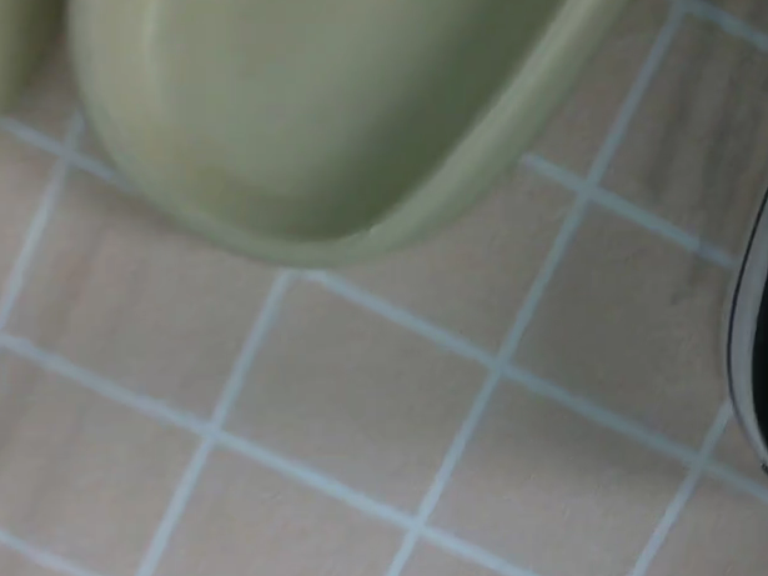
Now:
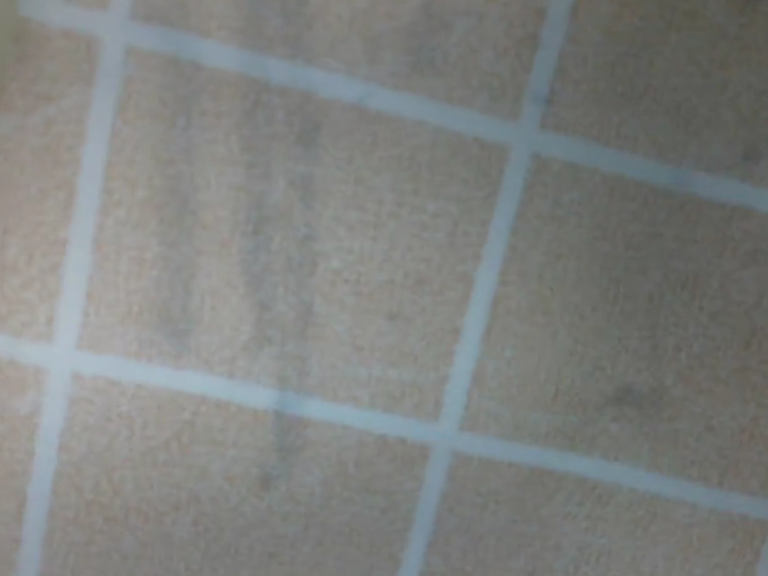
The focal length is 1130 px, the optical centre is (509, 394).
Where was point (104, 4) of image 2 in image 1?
out of view
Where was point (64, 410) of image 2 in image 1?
[573, 226]
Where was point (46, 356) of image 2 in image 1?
[574, 190]
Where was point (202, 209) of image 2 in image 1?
[694, 120]
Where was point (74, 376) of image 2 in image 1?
[586, 206]
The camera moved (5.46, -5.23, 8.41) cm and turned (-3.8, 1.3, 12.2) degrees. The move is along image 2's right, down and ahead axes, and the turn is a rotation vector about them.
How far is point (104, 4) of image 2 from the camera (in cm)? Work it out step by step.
Same point in image 1: out of view, so can't triangulate
Estimated depth ≈ 12.9 cm
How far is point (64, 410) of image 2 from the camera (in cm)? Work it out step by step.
Same point in image 1: (573, 226)
Lens distortion: small
Corrected for the turn = (573, 226) rotated by (3.8, -1.3, -12.2) degrees = (503, 142)
Parallax in x = 503 - 64 = 439 px
Pixels from centre = 503 - 509 = -6 px
Depth = (focal length · move right - pixels from centre · move ahead) / parallax = (1130 · 5.46 - (-6) · 8.41) / 439 = (6169.8 - (-50.46)) / 439 = 6220.26 / 439 = 14.2 cm
